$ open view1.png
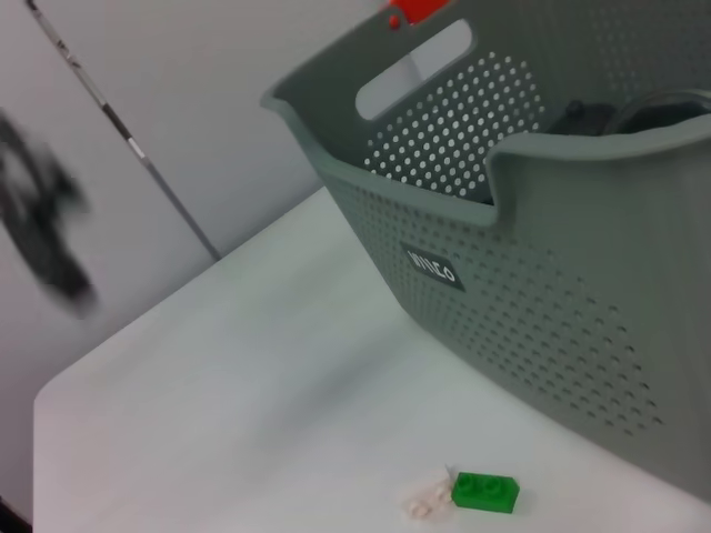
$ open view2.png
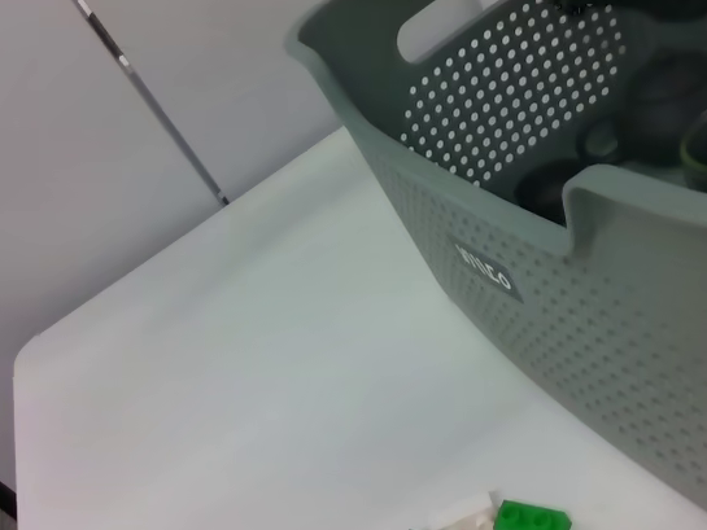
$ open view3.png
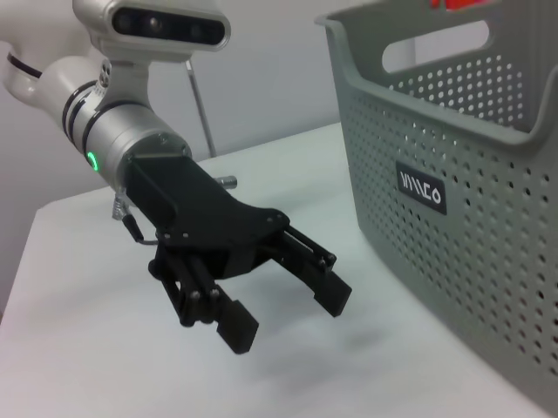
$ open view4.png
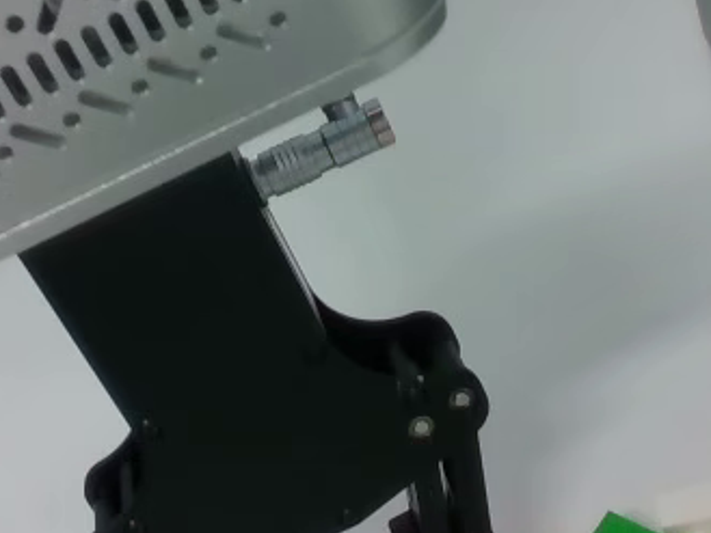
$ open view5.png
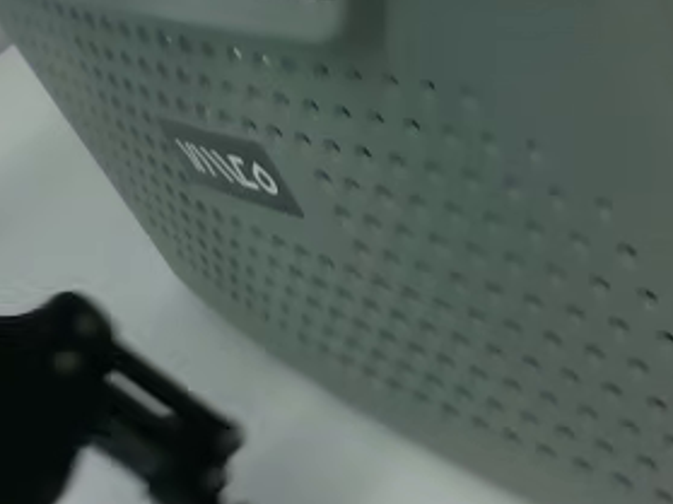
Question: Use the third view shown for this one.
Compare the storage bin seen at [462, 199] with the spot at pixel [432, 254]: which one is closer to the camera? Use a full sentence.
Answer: Between the storage bin seen at [462, 199] and the spot at pixel [432, 254], the one closer to the camera is the storage bin seen at [462, 199].

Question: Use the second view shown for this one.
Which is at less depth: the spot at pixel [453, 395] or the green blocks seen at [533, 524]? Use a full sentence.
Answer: Comparing the spot at pixel [453, 395] with the green blocks seen at [533, 524], the nearer to the camera is the green blocks seen at [533, 524].

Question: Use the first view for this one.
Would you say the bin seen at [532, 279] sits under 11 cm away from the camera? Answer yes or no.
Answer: no

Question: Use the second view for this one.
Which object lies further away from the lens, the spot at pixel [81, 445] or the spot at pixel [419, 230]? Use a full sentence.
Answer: As for the spot at pixel [81, 445] and the spot at pixel [419, 230], the farther away is the spot at pixel [81, 445].

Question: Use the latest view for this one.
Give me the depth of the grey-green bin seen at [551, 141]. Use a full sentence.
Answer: Seen from the camera, the grey-green bin seen at [551, 141] lies at a depth of 23.6 cm.

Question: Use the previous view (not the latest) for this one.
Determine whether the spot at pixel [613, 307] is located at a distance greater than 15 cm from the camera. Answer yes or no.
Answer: yes

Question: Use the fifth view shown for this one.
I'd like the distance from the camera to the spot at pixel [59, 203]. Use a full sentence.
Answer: The camera is separated from the spot at pixel [59, 203] by 61.3 cm.

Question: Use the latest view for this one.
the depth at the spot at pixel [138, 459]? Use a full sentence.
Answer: The range from the camera to the spot at pixel [138, 459] is 33.3 cm.

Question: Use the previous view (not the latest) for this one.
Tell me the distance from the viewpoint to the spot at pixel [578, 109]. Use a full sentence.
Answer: The image puts the spot at pixel [578, 109] at a depth of 43.9 cm.

